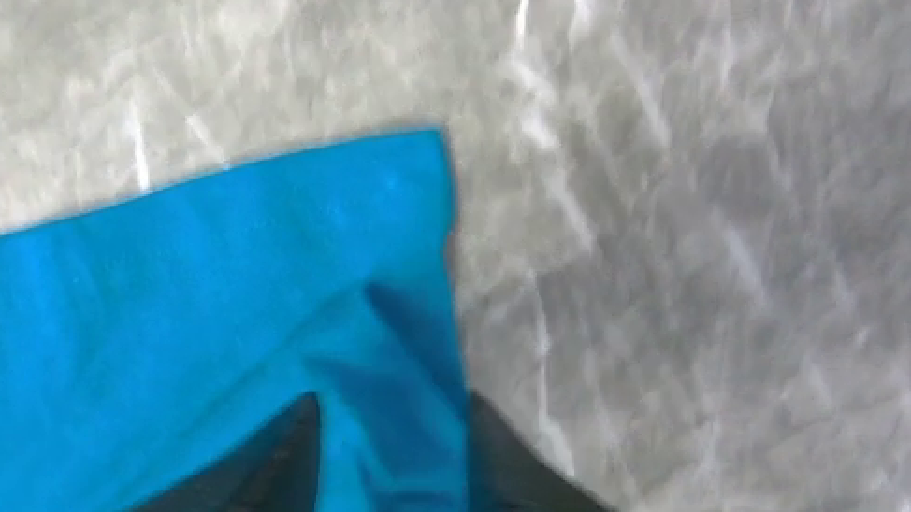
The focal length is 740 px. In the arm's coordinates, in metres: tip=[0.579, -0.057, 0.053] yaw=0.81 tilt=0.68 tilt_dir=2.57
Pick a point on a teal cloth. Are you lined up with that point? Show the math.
Teal cloth: at (38, 376)
Going straight down, the gripper lands at: (417, 369)
Gap right in the image ≈ -0.103 m
Gap up in the image ≈ -0.006 m
Image right, in the arm's axes = (cos(yaw), sin(yaw)) = (cos(0.81), sin(0.81)) = (0.689, 0.724)
Image up, in the arm's axes = (-sin(yaw), cos(yaw)) = (-0.724, 0.689)
Move = gap right × image right + gap up × image up = -0.103 × (0.689, 0.724) + (-0.006) × (-0.724, 0.689) = (-0.067, -0.079) m
Goal = tip + move = (0.579, -0.057) + (-0.067, -0.079) = (0.512, -0.136) m
Distance to move = √((-0.067)² + (-0.079)²) = 0.104 m
Lined up (within 0.02 m)? 0.104 ≥ 0.02, so no
